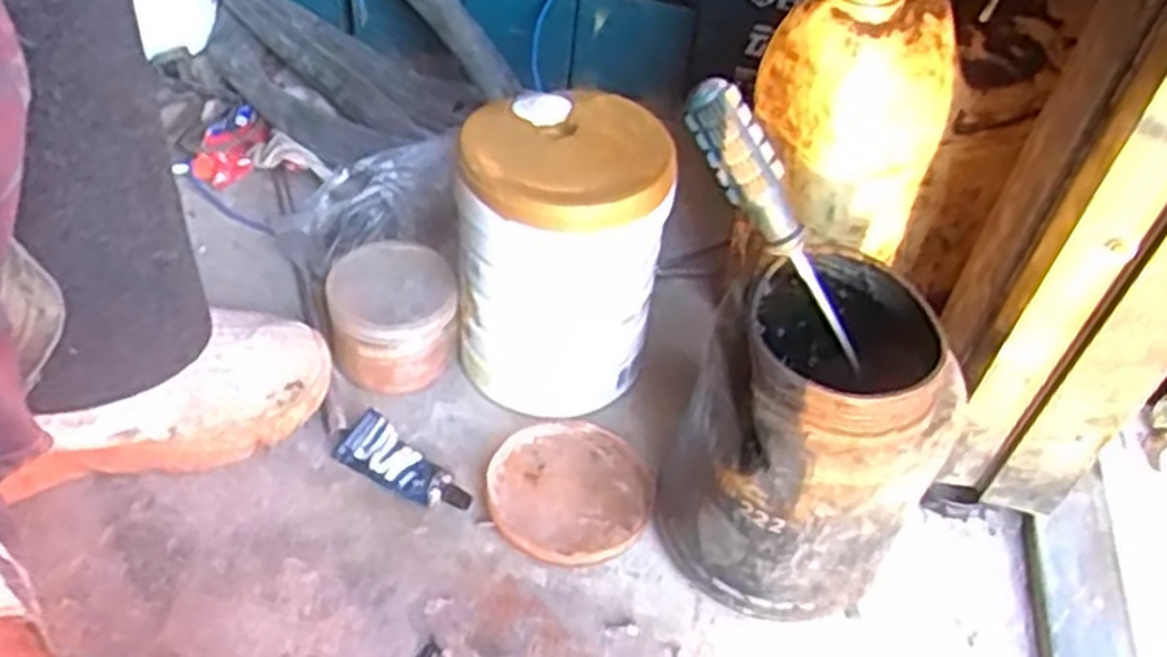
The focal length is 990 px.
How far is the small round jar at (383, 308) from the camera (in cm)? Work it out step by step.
Opposite edges: (391, 241), (391, 394)
Actual span ≈ 10.2 cm
Span in the image = 394 - 241 = 153 px
Depth = focal length · actual span / span in the image = 990 · 10.2 / 153 = 66.0 cm
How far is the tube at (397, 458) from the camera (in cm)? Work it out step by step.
Opposite edges: (359, 416), (467, 510)
Actual span ≈ 8.8 cm
Span in the image = √((467 - 359)² + (510 - 416)²) = 143 px
Depth = focal length · actual span / span in the image = 990 · 8.8 / 143 = 60.9 cm
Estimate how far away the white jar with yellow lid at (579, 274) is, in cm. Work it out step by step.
Opposite edges: (566, 92), (566, 418)
Actual span ≈ 20.6 cm
Span in the image = 418 - 92 = 326 px
Depth = focal length · actual span / span in the image = 990 · 20.6 / 326 = 62.6 cm
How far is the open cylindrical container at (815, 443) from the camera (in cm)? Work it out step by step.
Opposite edges: (877, 261), (749, 614)
Actual span ≈ 20.6 cm
Span in the image = √((877 - 749)² + (614 - 261)²) = 375 px
Depth = focal length · actual span / span in the image = 990 · 20.6 / 375 = 54.4 cm
